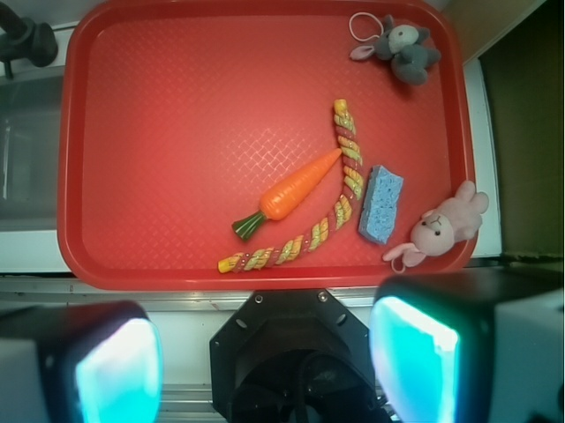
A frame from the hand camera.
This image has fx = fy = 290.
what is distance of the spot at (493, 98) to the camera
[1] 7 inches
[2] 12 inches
2
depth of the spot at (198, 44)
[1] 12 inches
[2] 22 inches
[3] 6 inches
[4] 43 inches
1
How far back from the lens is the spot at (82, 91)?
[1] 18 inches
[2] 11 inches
2
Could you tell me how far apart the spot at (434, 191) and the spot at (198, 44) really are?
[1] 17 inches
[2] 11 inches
2
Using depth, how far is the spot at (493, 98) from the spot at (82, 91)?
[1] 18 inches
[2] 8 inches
1
